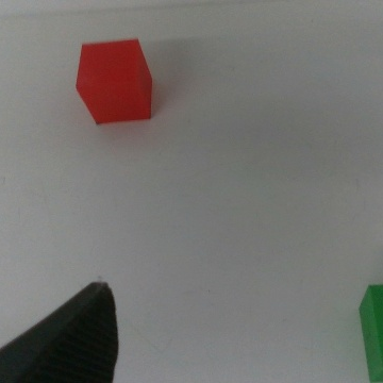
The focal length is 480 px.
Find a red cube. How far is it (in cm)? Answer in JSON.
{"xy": [114, 81], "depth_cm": 40.3}
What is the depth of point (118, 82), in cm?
40.3
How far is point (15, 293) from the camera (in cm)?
36.9
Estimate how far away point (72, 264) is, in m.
0.377
